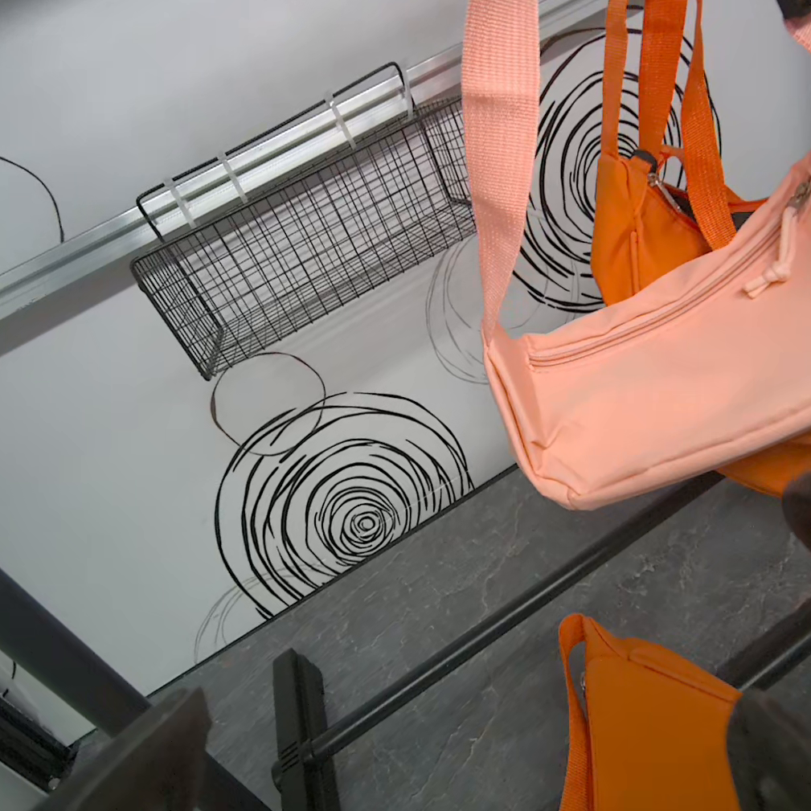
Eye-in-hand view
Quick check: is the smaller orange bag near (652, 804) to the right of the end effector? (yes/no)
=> Yes
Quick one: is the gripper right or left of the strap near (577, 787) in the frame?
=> Left
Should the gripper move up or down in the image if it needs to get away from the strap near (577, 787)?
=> Up
